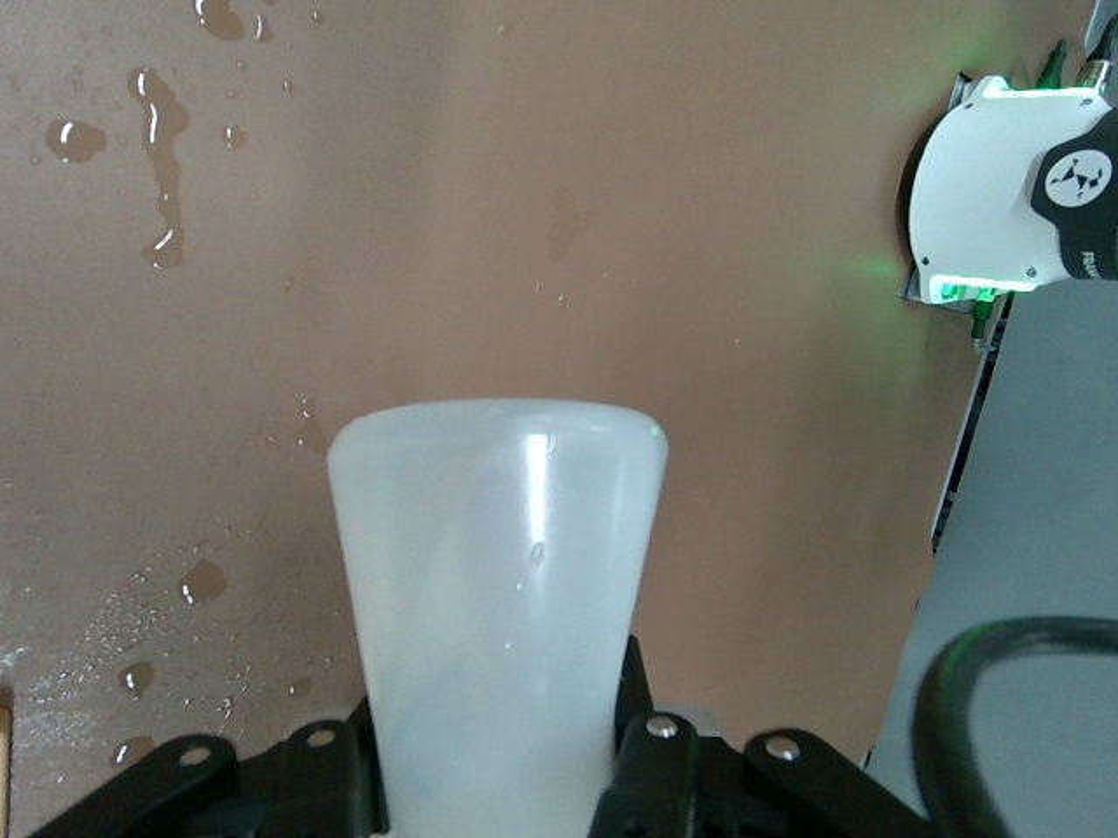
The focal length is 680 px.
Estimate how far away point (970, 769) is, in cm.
15.1
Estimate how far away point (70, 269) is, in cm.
25.8
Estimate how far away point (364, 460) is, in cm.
12.4
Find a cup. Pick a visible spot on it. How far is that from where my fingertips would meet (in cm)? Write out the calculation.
Where the fingertips would meet: pixel (518, 667), depth ≈ 16.4 cm
Cup: pixel (495, 515), depth ≈ 11.7 cm
Ahead = object depth − fingertip depth = 11.7 − 16.4 = -4.7 cm
Right of the fingertips ≈ -0.1 cm
Down from the fingertips ≈ -4.4 cm
Total distance = √(ahead² + right² + down²) = √((-4.7)² + (-0.1)² + (-4.4)²) = 6.4 cm
